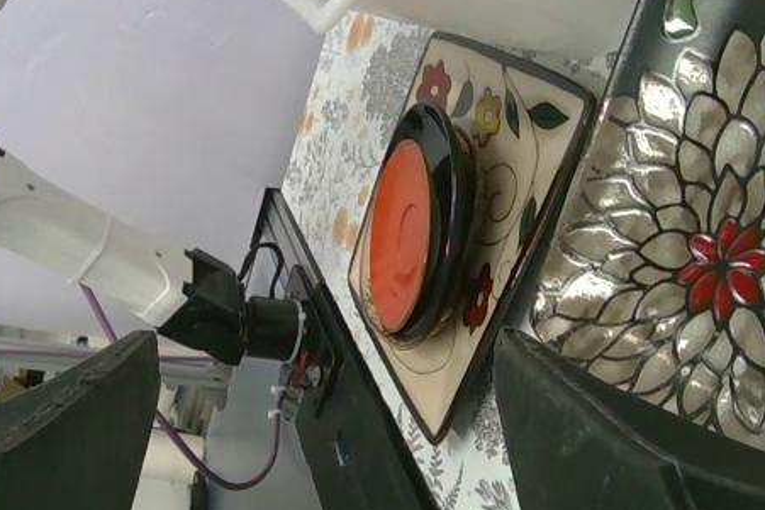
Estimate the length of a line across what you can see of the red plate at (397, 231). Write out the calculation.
Physical size ≈ 12.1 cm
Edges: (396, 331), (405, 140)
Size in the image = √((405 − 396)² + (331 − 140)²) = 191 px
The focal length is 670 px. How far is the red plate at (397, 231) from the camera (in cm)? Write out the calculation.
Distance from the camera = focal length × physical size / size in the image = 670 × 12.1 / 191 = 42.4 cm
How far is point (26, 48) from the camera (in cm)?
79.4
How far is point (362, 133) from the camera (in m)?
0.638
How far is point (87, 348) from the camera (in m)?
1.012
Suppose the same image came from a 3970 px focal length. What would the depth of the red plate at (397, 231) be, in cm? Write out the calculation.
Distance from the camera = focal length × physical size / size in the image = 3970 × 12.1 / 191 = 251.5 cm
